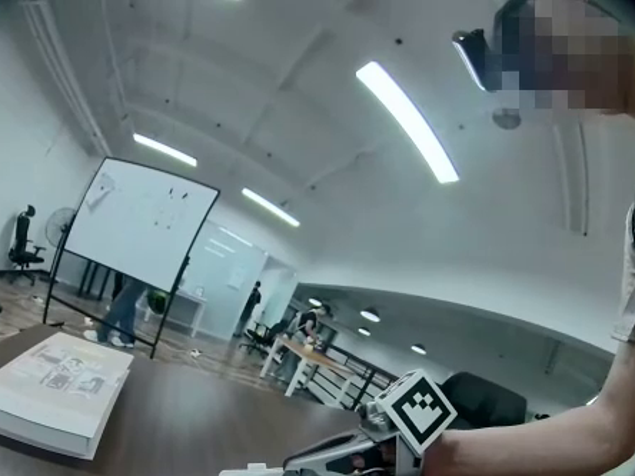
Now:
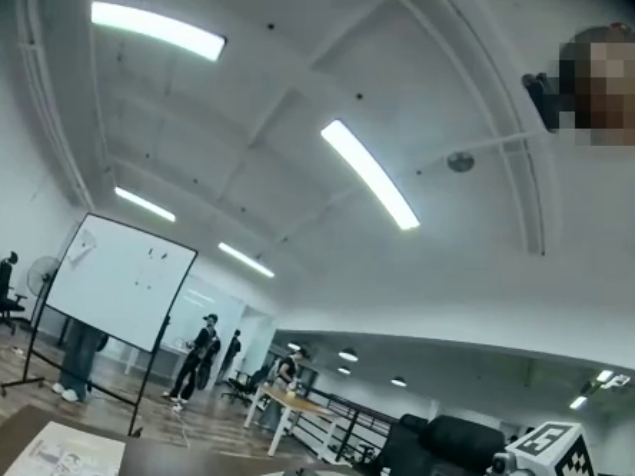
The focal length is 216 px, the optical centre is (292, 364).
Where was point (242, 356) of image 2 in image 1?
[261, 308]
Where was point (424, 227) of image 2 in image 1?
[461, 186]
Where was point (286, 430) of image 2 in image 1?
[301, 384]
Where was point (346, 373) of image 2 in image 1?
[366, 335]
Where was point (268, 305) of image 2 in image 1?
[291, 256]
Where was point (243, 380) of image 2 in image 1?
[262, 332]
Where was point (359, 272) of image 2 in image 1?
[390, 227]
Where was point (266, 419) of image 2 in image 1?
[282, 371]
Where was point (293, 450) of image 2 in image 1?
[307, 400]
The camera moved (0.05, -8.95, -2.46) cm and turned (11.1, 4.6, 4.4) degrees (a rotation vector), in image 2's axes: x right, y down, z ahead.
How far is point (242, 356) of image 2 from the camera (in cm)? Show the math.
In image 1: (261, 308)
Lens distortion: small
Corrected for the turn = (261, 308) rotated by (-11.1, -4.6, -4.4) degrees = (242, 354)
Parallax in y = 354 - 356 = -2 px, too small to triangulate
Depth by eye ≈ 531.9 cm
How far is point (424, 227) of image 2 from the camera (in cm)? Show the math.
In image 1: (461, 186)
Lens distortion: too large to triangulate
Depth by eye ≈ 248.7 cm
